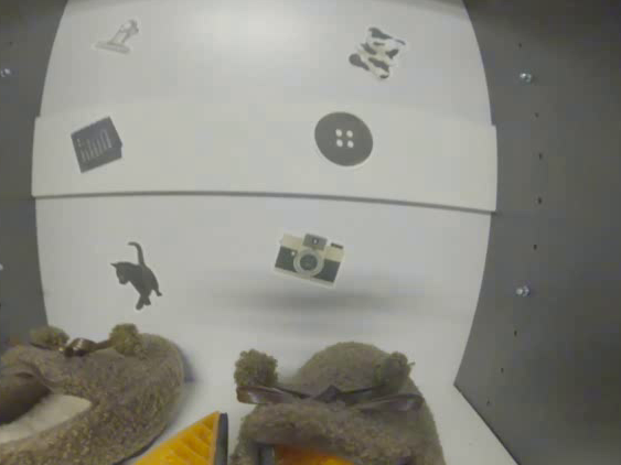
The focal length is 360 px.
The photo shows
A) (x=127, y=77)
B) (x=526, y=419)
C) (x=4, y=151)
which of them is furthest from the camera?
(x=127, y=77)

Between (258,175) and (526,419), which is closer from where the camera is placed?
(526,419)

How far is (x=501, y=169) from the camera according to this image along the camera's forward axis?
24.0 centimetres

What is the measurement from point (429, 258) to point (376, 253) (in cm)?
4.1

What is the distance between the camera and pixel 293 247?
247 mm

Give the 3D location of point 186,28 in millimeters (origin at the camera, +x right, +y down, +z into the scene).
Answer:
(-82, -185, 224)

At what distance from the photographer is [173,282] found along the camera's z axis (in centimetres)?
24.4

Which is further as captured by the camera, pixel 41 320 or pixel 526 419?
pixel 41 320

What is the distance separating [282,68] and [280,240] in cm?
14.2

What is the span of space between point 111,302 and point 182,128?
0.160m

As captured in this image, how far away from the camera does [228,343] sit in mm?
253

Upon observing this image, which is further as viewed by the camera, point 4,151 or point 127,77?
point 127,77

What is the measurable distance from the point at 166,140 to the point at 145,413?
0.202 m

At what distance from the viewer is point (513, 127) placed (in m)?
0.218

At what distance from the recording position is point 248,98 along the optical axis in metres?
0.234

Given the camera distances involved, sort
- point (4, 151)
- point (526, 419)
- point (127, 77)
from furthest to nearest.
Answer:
point (127, 77) > point (4, 151) > point (526, 419)

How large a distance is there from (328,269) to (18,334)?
245 mm

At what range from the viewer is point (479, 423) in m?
0.212

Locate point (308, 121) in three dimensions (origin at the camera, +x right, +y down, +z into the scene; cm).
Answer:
(0.1, -8.8, 23.9)

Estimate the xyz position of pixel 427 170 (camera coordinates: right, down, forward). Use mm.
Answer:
(84, -53, 248)

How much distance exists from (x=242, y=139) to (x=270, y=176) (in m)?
0.036

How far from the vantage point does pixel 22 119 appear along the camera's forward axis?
0.200m

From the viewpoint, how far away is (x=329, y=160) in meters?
0.243
